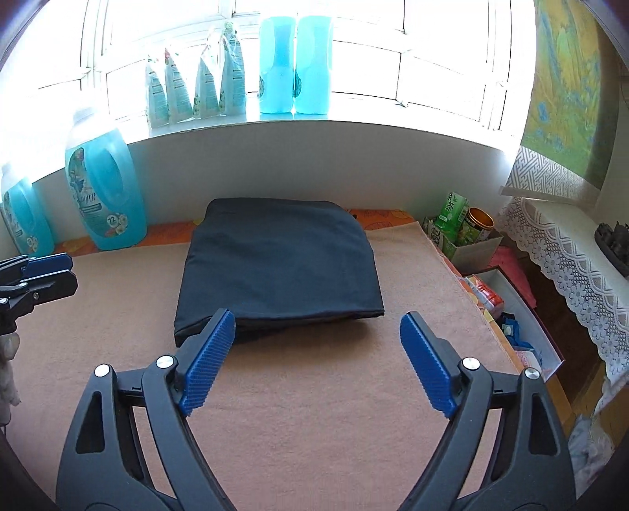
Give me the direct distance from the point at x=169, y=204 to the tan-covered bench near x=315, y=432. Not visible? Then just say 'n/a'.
approximately 41.8 centimetres
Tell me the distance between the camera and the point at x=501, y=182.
approximately 47.9 centimetres
